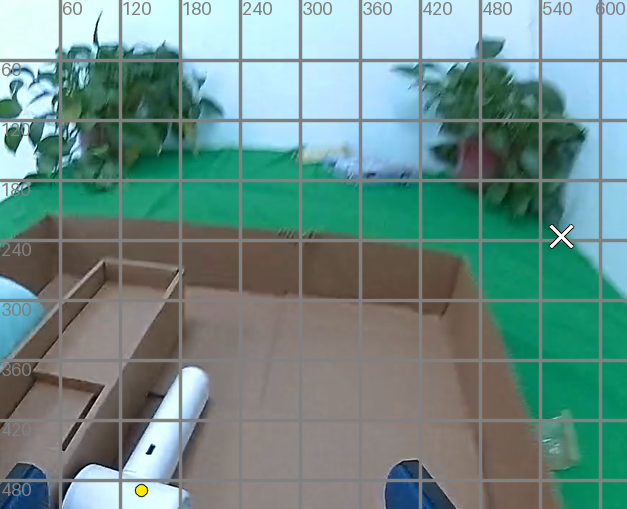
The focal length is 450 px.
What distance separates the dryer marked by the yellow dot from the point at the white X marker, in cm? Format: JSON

{"value_cm": 96.0}

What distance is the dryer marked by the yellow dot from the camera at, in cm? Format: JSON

{"value_cm": 18.0}

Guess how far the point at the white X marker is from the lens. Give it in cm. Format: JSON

{"value_cm": 87.9}

